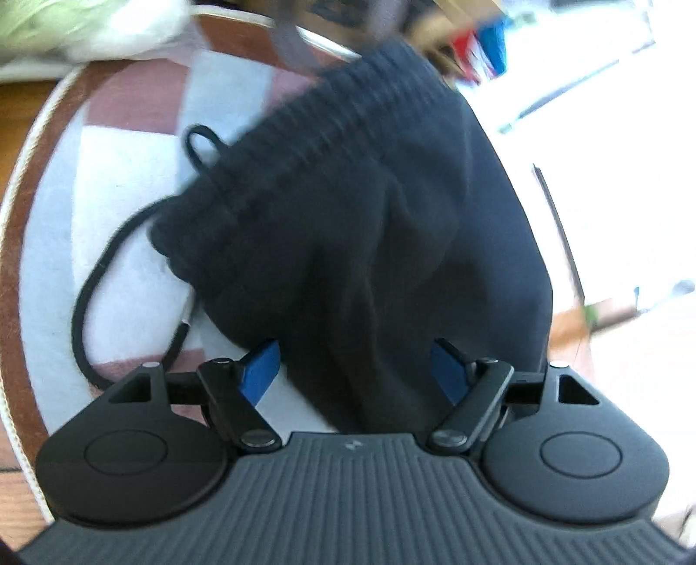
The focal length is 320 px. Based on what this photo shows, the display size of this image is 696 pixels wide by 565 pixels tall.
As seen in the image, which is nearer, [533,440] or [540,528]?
[540,528]

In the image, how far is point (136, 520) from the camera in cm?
3.4

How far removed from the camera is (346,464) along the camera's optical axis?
0.056m

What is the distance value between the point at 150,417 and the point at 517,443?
0.084m

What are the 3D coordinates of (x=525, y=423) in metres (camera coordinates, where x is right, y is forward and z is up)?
(0.040, 0.063, -0.033)

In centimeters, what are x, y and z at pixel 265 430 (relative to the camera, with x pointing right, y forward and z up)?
(-1.9, 6.6, -3.3)

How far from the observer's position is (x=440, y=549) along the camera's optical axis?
0.035 m

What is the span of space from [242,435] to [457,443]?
47 mm

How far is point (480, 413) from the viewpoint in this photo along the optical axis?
7.2cm

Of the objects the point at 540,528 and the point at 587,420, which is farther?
the point at 587,420

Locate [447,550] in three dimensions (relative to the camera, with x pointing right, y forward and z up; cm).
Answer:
(1.4, 3.5, -4.0)

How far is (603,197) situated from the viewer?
1107 mm

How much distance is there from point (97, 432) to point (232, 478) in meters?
0.038

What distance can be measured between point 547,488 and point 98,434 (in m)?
0.095

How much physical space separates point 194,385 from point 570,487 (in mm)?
103

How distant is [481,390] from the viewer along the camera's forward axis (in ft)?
0.274

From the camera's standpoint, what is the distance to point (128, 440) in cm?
5.3

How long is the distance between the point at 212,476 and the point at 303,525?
2.0 centimetres

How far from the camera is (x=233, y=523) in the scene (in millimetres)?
39

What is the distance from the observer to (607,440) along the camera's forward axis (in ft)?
0.164
